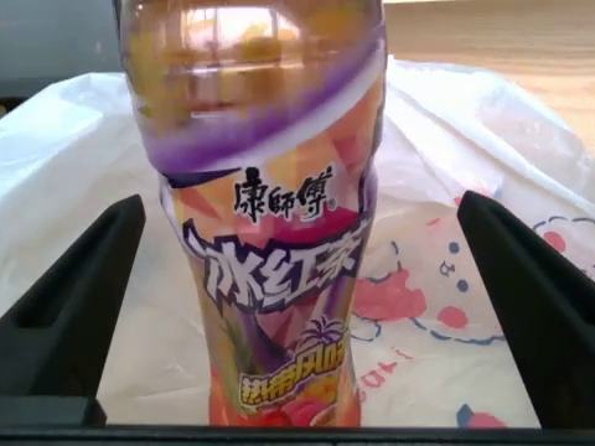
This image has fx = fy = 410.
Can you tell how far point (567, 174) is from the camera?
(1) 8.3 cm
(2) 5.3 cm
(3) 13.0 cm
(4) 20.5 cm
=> 4
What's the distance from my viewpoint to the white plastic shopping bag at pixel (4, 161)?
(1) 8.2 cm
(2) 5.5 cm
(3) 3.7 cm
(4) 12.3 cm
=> 4
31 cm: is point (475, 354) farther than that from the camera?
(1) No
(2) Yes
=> 1
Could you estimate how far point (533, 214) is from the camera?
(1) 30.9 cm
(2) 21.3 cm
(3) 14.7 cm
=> 2
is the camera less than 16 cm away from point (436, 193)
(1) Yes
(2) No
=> 2
